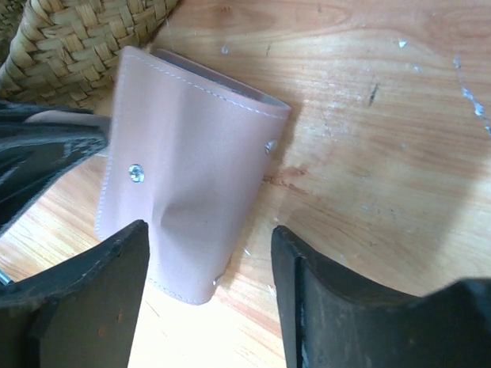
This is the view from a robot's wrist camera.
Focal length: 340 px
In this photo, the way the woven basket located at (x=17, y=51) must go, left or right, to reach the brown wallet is right.
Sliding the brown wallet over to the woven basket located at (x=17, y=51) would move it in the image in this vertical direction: up.
